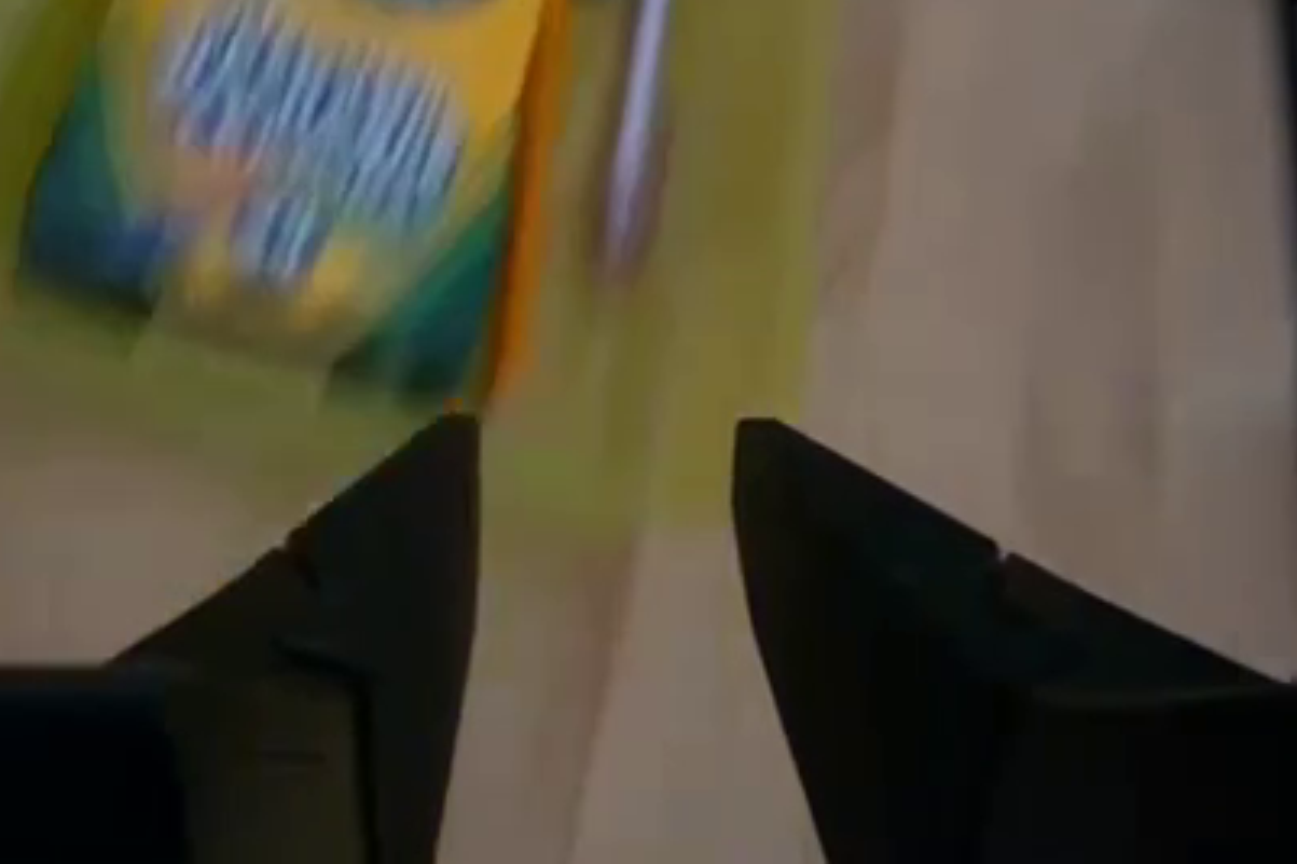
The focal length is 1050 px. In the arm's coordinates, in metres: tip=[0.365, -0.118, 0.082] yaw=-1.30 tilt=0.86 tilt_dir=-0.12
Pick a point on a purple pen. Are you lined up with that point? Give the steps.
Purple pen: at (635, 40)
Where the gripper would land, going straight down: (378, 596)
Gap right in the image ≈ 0.053 m
Gap up in the image ≈ 0.130 m
Image right, in the arm's axes = (cos(yaw), sin(yaw)) = (cos(-1.30), sin(-1.30)) = (0.267, -0.964)
Image up, in the arm's axes = (-sin(yaw), cos(yaw)) = (0.964, 0.267)
Move = gap right · image right + gap up · image up = 0.053 · (0.267, -0.964) + 0.130 · (0.964, 0.267) = (0.139, -0.016) m
Goal = tip + move = (0.365, -0.118) + (0.139, -0.016) = (0.504, -0.134) m
Distance to move = √(0.139² + (-0.016)²) = 0.140 m
Lined up (within 0.02 m)? 0.140 ≥ 0.02, so no
